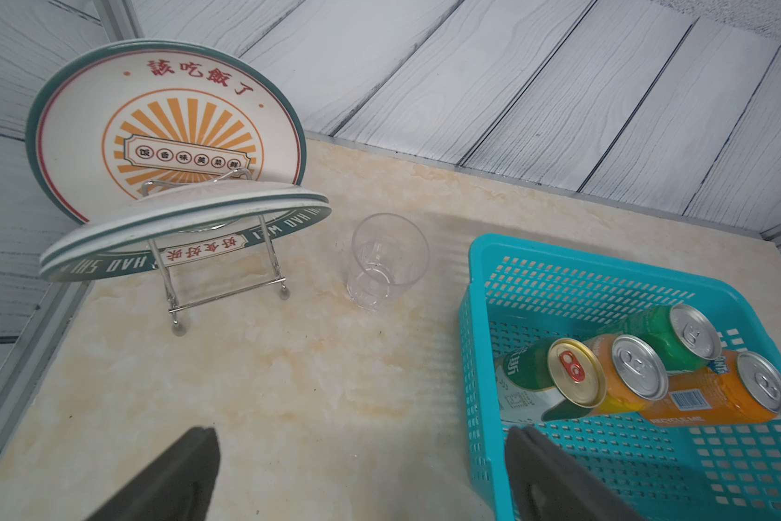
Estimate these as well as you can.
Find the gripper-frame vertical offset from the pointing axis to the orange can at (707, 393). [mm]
down: 163 mm

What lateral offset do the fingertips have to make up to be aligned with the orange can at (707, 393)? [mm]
right: 350 mm

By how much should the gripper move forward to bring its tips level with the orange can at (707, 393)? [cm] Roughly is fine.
approx. 15 cm

